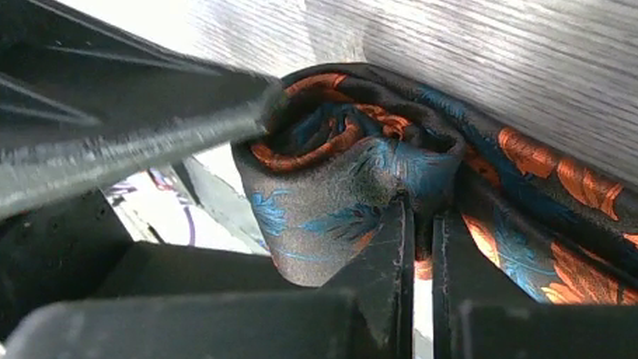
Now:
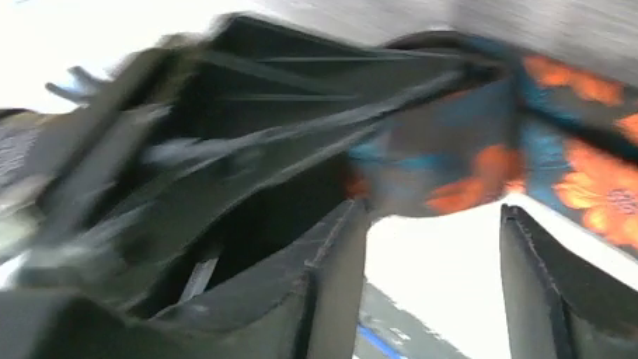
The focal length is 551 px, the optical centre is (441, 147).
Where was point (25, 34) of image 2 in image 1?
hidden
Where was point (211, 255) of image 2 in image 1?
hidden
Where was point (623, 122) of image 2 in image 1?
moved
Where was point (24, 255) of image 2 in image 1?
out of view
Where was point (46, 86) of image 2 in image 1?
hidden
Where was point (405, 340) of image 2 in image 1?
hidden
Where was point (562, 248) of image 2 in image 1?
on the gripper
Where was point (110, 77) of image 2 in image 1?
out of view
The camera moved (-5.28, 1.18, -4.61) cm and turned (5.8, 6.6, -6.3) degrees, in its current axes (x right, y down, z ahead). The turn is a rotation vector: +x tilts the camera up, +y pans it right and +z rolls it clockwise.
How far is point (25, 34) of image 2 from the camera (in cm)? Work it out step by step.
In image 1: hidden, so can't triangulate
Depth ≈ 60.9 cm
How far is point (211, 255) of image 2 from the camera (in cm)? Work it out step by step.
In image 1: hidden, so can't triangulate
Depth ≈ 18.1 cm
